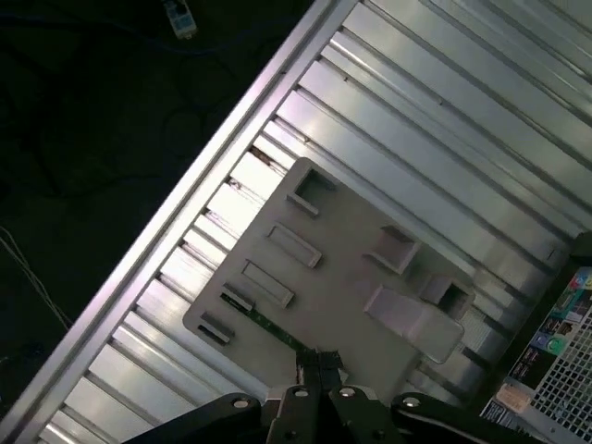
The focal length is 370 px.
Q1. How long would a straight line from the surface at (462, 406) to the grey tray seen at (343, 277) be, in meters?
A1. 0.181 meters.

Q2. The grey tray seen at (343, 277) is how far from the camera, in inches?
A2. 14.3 inches.

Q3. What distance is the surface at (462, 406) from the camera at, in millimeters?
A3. 369 millimeters.

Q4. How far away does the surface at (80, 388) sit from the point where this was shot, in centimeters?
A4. 36.0 centimeters.

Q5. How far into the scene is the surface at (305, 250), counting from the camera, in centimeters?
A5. 35.6 centimeters.

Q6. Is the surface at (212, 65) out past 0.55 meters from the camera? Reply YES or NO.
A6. YES.

